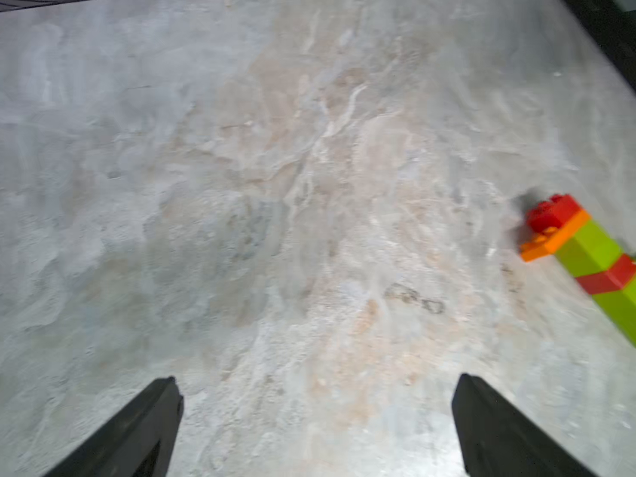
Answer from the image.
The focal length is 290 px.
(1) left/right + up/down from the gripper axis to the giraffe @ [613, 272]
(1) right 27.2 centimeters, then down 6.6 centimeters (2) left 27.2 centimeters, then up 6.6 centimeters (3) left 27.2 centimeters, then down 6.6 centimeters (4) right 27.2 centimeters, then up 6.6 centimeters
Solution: 1
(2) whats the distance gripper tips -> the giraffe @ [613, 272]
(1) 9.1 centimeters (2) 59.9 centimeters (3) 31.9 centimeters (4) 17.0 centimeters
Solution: 3
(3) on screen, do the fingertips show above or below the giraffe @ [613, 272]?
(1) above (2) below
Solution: 2
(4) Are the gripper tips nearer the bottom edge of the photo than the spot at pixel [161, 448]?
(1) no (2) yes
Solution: 1
